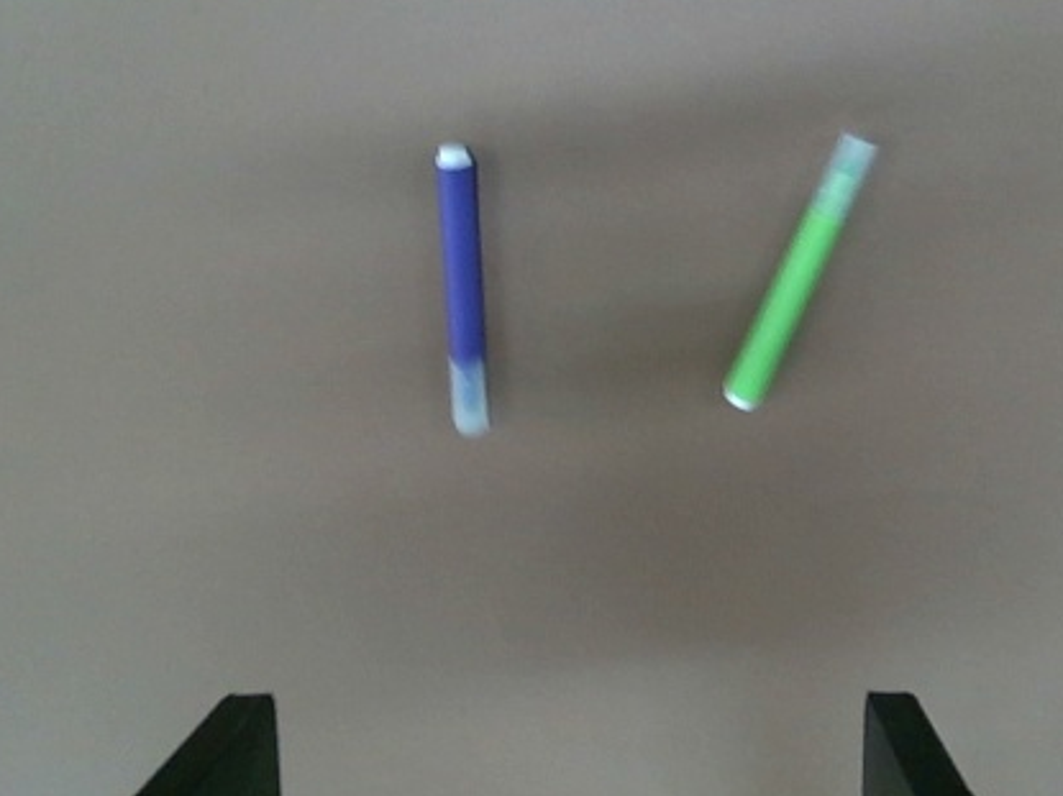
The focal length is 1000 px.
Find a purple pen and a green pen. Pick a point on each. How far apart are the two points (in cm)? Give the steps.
Purple pen: pixel (454, 165), depth ≈ 42.0 cm
Green pen: pixel (795, 280), depth ≈ 43.4 cm
Gap across the image ≈ 15.4 cm
Depth gap = 43.4 − 42.0 = 1.4 cm
Distance = √(gap across the image² + depth gap²) = √(15.4² + 1.4²) = 15.5 cm
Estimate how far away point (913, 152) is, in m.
0.420
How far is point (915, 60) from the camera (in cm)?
40.5
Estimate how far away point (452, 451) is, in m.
0.481
